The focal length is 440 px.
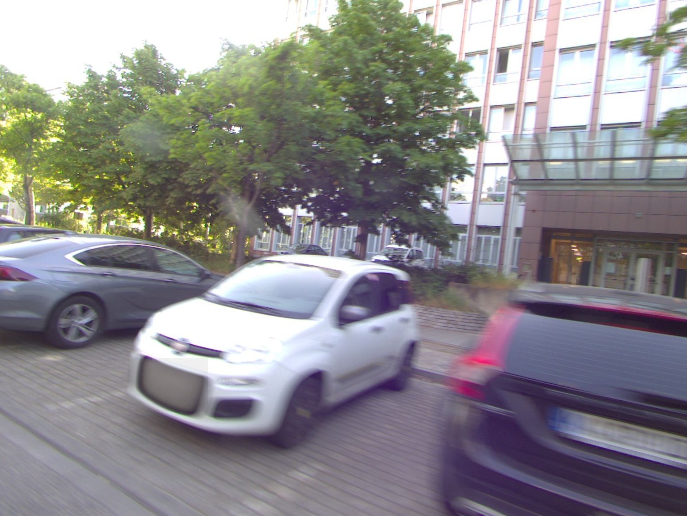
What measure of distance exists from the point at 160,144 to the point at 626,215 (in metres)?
18.2

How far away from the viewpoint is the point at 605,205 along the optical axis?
58.2 feet

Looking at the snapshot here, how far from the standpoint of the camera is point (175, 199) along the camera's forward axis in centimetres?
1672

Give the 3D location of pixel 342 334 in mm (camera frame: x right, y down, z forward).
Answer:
(-11, 667, 3949)

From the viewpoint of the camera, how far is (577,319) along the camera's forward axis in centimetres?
218

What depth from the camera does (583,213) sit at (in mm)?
18074

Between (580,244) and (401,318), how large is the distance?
21.8m

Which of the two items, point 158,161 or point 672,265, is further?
point 672,265

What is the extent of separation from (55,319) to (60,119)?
16861 millimetres

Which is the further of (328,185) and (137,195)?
(137,195)

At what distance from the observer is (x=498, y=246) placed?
83.5ft

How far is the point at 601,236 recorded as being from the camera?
20.5 metres

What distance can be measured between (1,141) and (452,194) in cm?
2232

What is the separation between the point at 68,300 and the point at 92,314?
328 mm

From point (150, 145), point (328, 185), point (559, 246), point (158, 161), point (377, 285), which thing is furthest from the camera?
point (559, 246)

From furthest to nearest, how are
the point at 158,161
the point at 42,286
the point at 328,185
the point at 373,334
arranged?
the point at 158,161 > the point at 328,185 > the point at 42,286 > the point at 373,334

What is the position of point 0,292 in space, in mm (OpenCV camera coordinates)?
(-3864, 371, 4903)

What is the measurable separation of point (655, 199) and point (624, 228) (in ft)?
4.69

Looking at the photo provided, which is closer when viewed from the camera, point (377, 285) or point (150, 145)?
point (377, 285)

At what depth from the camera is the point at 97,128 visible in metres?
19.1

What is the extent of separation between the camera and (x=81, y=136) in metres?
19.1

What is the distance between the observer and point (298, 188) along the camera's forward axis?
16.8m

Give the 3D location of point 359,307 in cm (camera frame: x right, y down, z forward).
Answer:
(17, 50, 455)
